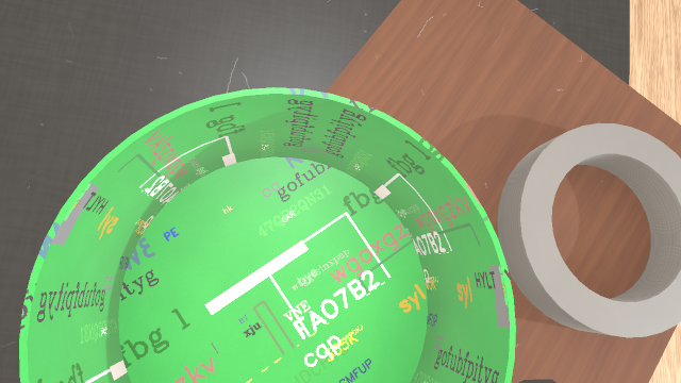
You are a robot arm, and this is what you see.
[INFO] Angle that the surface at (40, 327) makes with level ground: 90 degrees
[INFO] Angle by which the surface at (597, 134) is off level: 0 degrees
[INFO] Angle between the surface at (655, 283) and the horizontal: 90 degrees
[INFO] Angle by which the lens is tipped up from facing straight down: 14 degrees
